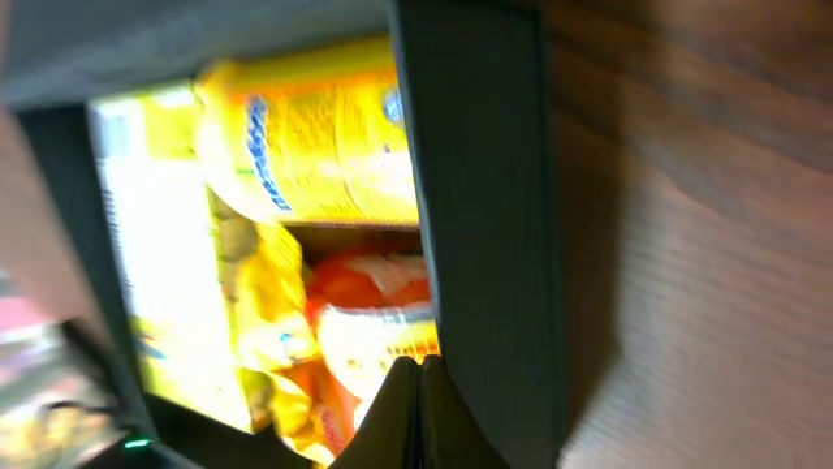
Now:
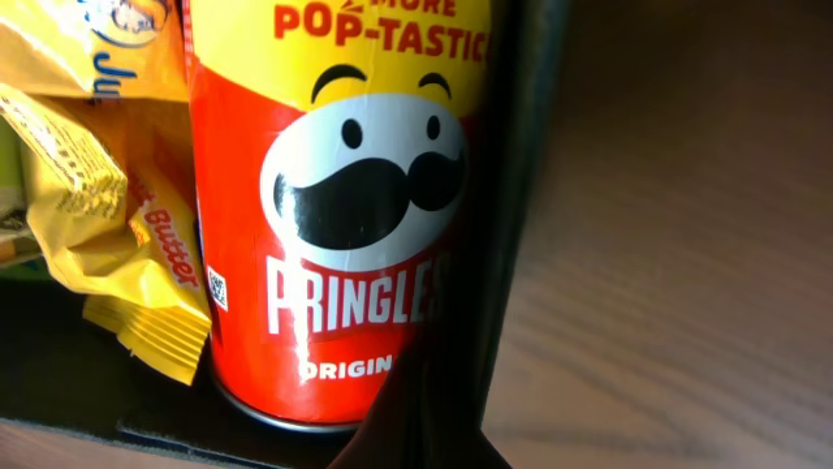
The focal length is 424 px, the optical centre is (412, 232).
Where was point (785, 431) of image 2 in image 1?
out of view
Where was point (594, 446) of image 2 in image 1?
out of view
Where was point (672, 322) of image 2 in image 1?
out of view
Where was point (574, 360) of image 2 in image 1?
out of view
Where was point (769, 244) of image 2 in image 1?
out of view
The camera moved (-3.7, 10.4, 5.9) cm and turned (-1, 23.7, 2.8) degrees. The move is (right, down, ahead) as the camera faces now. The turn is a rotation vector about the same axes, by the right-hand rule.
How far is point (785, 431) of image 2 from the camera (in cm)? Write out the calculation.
In image 1: out of view, so can't triangulate
Estimated depth ≈ 15.9 cm
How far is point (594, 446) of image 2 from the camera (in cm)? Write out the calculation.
In image 1: out of view, so can't triangulate
Estimated depth ≈ 17.4 cm
